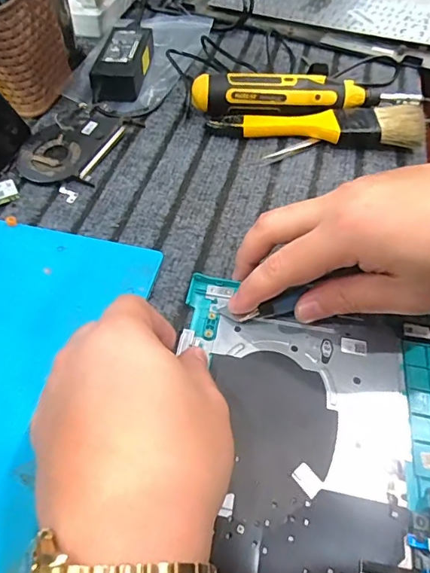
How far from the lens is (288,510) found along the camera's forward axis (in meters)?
0.239

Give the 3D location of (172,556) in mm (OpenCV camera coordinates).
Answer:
(-14, 85, 149)

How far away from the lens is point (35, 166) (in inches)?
15.29

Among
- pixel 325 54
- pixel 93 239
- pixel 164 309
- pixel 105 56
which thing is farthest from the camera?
pixel 325 54

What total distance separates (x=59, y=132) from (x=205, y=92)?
0.143 m

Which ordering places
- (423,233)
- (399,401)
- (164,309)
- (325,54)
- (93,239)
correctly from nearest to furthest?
1. (423,233)
2. (399,401)
3. (164,309)
4. (93,239)
5. (325,54)

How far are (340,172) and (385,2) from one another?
35.6 centimetres

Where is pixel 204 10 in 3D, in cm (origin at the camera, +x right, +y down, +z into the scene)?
(-1.4, -37.1, 59.0)

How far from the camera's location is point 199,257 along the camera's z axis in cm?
34.0

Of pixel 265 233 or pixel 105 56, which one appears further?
pixel 105 56

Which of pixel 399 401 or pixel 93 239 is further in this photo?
pixel 93 239

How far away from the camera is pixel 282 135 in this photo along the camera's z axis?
1.379 feet

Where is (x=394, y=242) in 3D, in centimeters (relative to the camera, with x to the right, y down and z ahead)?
(8.8, -2.2, 22.8)

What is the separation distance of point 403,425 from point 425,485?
0.031m

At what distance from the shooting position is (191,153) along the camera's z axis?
0.413m

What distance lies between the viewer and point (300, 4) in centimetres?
58.3

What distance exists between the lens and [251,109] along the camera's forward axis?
430 mm

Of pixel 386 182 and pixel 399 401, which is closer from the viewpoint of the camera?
pixel 386 182

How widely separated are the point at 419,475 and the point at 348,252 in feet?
0.403

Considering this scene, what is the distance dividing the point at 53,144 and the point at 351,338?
0.303 meters

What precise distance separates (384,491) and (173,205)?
0.245 metres

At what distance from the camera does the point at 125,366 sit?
0.191m

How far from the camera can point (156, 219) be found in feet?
1.190
